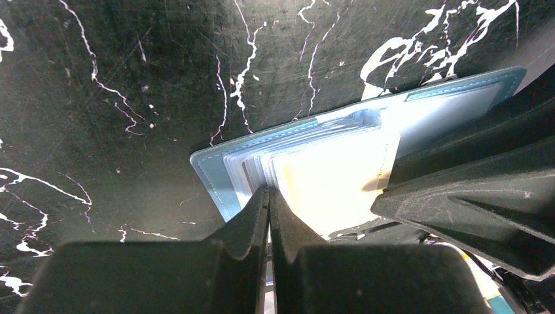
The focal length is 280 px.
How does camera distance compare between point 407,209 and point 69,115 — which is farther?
point 407,209

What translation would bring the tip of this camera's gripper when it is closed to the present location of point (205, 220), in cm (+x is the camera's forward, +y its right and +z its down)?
(2.3, -3.8, 1.9)

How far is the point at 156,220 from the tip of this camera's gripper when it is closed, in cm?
6.4

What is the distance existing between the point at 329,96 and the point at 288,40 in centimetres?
3.5

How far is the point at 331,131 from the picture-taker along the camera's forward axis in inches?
4.92

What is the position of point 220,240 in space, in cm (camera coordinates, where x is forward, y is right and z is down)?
(7.9, -1.4, 2.3)

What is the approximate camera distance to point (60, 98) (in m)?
0.084

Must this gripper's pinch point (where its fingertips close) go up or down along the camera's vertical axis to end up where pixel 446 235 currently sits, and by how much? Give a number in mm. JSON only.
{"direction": "down", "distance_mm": 21}

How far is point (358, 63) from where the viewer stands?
10.9 centimetres

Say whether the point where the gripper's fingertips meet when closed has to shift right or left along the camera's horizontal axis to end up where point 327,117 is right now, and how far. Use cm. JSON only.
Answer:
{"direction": "right", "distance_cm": 2.7}

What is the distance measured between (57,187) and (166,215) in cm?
5.4

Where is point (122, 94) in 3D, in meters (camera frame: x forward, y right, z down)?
(0.089, -0.048, -0.021)

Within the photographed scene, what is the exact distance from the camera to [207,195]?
0.151 metres

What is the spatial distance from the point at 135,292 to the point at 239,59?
7.8 cm

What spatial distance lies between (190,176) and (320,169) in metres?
0.062

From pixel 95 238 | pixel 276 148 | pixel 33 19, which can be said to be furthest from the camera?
pixel 95 238

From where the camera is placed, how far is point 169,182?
13.1 centimetres

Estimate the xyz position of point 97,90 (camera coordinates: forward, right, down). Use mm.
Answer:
(86, -53, -21)

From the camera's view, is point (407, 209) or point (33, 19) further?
point (407, 209)

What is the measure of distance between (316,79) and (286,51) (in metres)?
0.019

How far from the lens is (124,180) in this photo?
12.2 cm

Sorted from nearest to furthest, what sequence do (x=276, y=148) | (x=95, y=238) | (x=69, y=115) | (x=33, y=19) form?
(x=33, y=19)
(x=69, y=115)
(x=276, y=148)
(x=95, y=238)

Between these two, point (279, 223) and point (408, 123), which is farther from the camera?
point (408, 123)

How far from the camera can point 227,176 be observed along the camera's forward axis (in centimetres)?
13.4

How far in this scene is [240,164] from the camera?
0.419 feet

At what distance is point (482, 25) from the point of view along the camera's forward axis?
113 millimetres

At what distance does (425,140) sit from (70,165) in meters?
0.167
